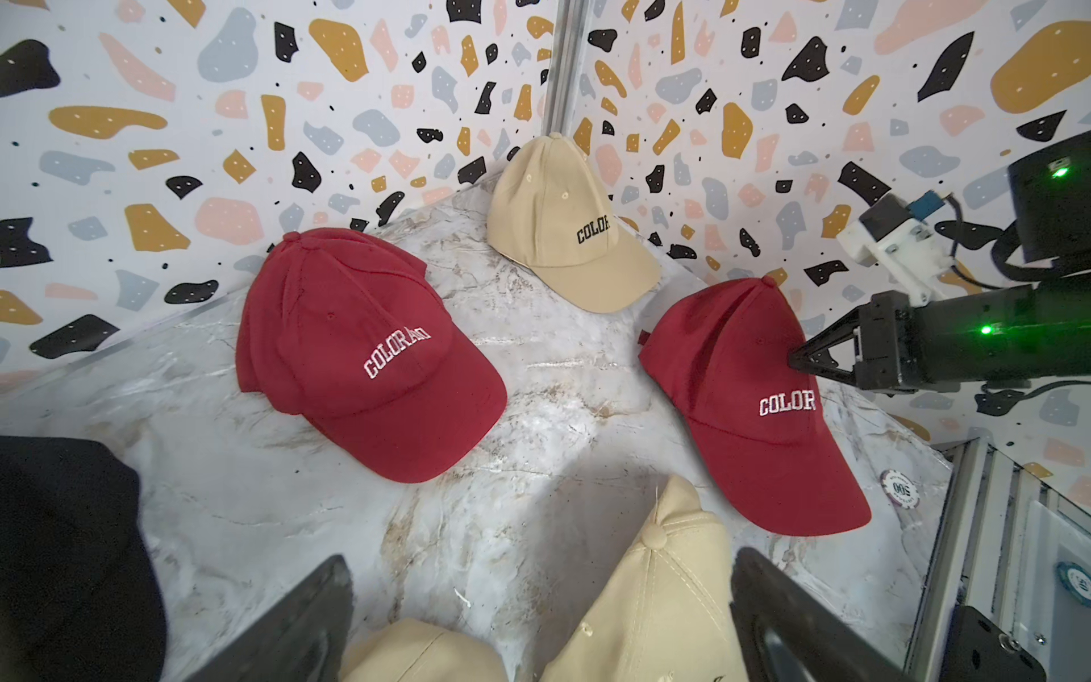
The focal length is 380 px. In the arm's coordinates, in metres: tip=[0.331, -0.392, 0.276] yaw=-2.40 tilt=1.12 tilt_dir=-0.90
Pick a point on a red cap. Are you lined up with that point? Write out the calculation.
Red cap: pixel (354, 351)
Going straight down, the gripper lands at: (491, 630)
Gap right in the image ≈ -0.137 m
Gap up in the image ≈ 0.185 m
Image right, in the arm's axes = (cos(yaw), sin(yaw)) = (cos(-2.40), sin(-2.40)) = (-0.737, -0.675)
Image up, in the arm's axes = (-sin(yaw), cos(yaw)) = (0.675, -0.737)
Move = gap right · image right + gap up · image up = -0.137 · (-0.737, -0.675) + 0.185 · (0.675, -0.737) = (0.226, -0.044) m
Target = tip + move = (0.331, -0.392) + (0.226, -0.044) = (0.557, -0.436) m
Distance to move = √(0.226² + (-0.044)²) = 0.230 m
Lined up (within 0.02 m)? 0.230 ≥ 0.02, so no
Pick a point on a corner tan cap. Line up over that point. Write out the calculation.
Corner tan cap: pixel (554, 228)
Going straight down, the gripper lands at: (491, 630)
Gap right in the image ≈ 0.050 m
Gap up in the image ≈ 0.401 m
Image right, in the arm's axes = (cos(yaw), sin(yaw)) = (cos(-2.40), sin(-2.40)) = (-0.737, -0.675)
Image up, in the arm's axes = (-sin(yaw), cos(yaw)) = (0.675, -0.737)
Move = gap right · image right + gap up · image up = 0.050 · (-0.737, -0.675) + 0.401 · (0.675, -0.737) = (0.234, -0.329) m
Target = tip + move = (0.331, -0.392) + (0.234, -0.329) = (0.565, -0.721) m
Distance to move = √(0.234² + (-0.329)²) = 0.404 m
Lined up before moving (within 0.02 m)? 0.404 ≥ 0.02, so no
